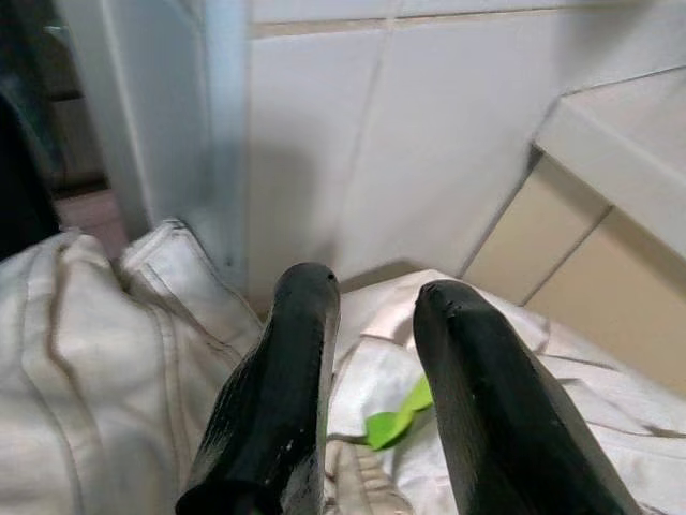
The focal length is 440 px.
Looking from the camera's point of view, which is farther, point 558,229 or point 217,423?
point 558,229

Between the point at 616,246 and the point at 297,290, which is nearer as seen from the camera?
the point at 297,290

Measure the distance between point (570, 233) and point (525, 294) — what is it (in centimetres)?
6.3

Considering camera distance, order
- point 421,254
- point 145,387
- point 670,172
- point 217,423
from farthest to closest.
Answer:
point 421,254 → point 670,172 → point 145,387 → point 217,423

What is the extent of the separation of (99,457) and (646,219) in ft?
0.897

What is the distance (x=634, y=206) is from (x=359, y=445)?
0.195 meters

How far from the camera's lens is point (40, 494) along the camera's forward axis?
0.126 metres

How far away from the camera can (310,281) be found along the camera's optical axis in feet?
0.287

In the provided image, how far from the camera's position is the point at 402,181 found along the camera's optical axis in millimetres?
218

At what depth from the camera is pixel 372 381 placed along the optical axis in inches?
7.95

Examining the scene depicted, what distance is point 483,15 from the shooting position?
0.165 meters

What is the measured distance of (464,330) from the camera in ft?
0.244

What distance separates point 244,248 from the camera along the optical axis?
18.3 centimetres

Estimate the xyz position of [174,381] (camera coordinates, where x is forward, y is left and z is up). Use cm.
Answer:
(16.6, 6.4, -4.9)

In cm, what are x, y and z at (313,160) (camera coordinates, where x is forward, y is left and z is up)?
(17.3, 1.1, 3.7)

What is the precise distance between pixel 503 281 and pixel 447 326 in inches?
11.07

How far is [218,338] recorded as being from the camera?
20.1 centimetres

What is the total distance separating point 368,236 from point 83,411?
149 mm

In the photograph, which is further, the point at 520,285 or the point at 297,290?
the point at 520,285

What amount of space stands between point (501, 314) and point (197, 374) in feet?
0.449

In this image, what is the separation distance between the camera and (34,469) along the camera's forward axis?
0.128 meters

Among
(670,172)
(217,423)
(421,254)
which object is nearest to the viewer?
(217,423)

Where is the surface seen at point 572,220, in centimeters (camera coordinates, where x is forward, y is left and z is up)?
(27.3, -14.8, 2.1)
